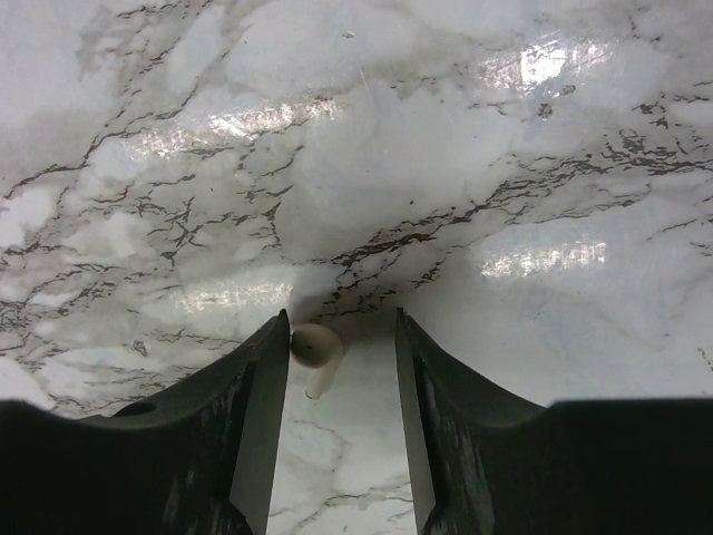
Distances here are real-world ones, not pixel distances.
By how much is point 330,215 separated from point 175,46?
0.069 meters

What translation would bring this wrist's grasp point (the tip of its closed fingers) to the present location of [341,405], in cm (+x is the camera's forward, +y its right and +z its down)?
(1.8, -0.1, 3.2)

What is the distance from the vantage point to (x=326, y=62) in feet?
0.417

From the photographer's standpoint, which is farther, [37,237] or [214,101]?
[37,237]

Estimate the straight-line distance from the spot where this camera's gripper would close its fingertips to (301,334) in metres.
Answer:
0.014

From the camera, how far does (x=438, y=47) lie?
0.122 m

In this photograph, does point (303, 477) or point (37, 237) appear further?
point (303, 477)

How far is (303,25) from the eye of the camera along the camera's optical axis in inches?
4.89

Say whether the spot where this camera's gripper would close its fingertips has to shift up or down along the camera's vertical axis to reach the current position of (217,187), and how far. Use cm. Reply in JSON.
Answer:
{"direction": "up", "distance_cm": 4.7}

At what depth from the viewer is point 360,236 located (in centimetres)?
14.4

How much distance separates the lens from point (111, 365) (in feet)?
0.575

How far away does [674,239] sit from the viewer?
0.430ft

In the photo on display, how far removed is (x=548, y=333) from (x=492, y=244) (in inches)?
1.46

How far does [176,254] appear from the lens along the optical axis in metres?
0.155

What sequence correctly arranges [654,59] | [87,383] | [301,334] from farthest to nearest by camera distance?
[87,383]
[301,334]
[654,59]

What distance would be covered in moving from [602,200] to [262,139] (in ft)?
0.345

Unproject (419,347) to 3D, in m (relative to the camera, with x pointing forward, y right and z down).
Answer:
(0.112, 0.015, 0.020)

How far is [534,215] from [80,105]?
0.489 feet

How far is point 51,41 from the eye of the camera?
0.442ft

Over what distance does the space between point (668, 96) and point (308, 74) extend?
0.101 m

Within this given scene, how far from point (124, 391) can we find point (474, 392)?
0.155 metres

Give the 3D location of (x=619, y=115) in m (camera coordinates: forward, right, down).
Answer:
(0.122, 0.073, -0.043)

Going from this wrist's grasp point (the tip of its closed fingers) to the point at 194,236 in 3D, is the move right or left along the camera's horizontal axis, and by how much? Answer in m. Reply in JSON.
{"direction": "left", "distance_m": 0.051}

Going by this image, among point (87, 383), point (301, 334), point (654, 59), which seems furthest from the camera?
point (87, 383)

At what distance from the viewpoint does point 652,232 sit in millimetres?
131

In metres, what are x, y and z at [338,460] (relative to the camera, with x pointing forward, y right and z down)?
(0.177, -0.009, 0.077)
